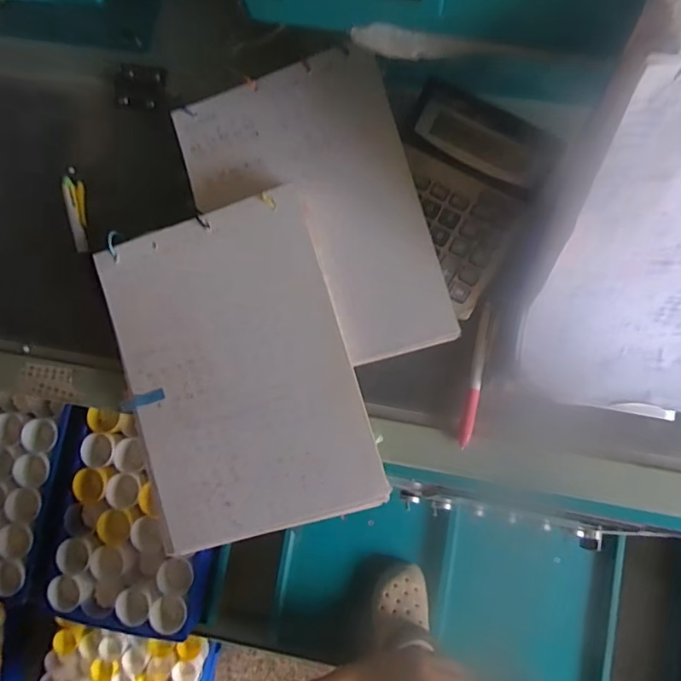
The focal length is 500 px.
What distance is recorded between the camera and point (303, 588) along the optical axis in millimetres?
926

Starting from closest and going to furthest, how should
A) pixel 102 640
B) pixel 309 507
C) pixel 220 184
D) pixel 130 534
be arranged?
pixel 309 507
pixel 220 184
pixel 130 534
pixel 102 640

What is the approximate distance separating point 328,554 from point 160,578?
294 millimetres

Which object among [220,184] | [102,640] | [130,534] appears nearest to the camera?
[220,184]

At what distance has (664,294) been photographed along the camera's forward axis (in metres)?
0.402

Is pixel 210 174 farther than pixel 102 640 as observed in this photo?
No

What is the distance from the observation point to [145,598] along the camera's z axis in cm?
85.2

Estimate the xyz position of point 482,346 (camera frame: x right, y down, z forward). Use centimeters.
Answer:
(13.2, 0.5, 46.6)

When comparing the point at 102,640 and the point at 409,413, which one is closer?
the point at 409,413

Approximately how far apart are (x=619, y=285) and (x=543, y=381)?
0.102 meters

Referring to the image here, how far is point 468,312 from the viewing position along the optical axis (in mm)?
467

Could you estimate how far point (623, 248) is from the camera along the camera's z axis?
1.202ft

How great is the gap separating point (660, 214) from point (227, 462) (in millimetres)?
390

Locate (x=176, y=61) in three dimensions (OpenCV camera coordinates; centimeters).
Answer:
(-18.2, -31.0, 55.9)

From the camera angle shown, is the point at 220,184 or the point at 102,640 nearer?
the point at 220,184

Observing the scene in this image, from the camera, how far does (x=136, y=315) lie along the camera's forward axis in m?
0.470

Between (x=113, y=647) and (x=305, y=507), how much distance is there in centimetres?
110.6

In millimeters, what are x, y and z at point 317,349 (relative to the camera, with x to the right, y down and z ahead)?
(-20, 8, 450)

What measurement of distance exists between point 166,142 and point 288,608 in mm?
807

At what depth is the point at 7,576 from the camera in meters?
0.855

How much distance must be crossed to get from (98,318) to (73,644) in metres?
1.137

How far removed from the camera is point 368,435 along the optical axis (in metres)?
0.443

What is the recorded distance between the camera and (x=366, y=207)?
45.3 cm
